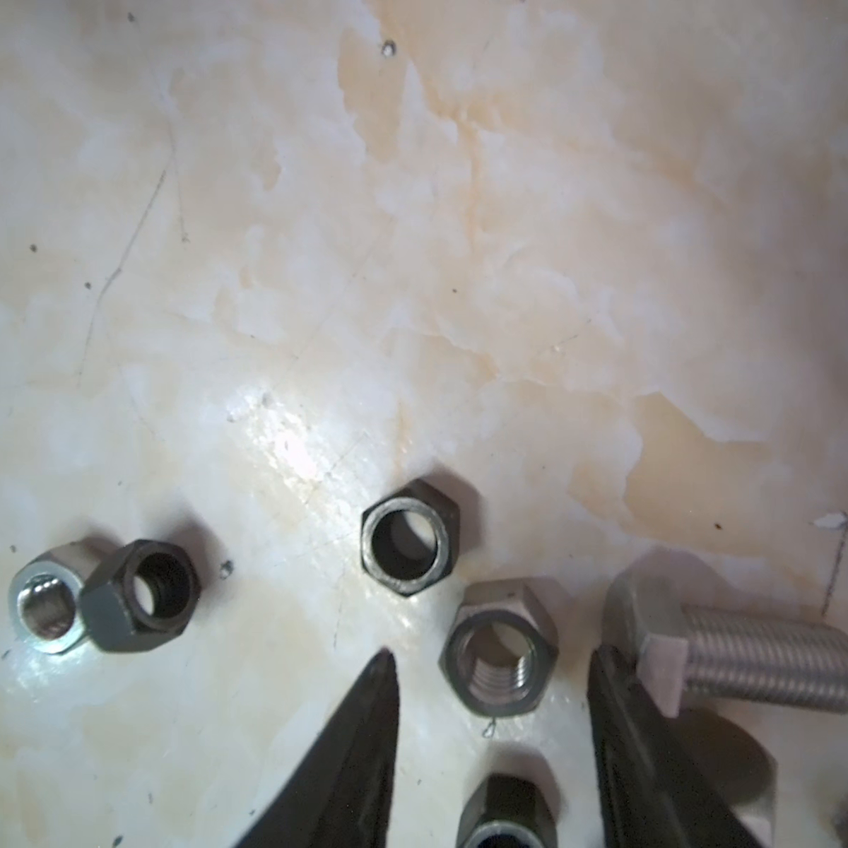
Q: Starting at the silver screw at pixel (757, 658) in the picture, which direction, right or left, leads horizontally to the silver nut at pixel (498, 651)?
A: left
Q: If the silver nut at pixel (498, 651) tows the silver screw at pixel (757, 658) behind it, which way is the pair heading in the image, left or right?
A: left
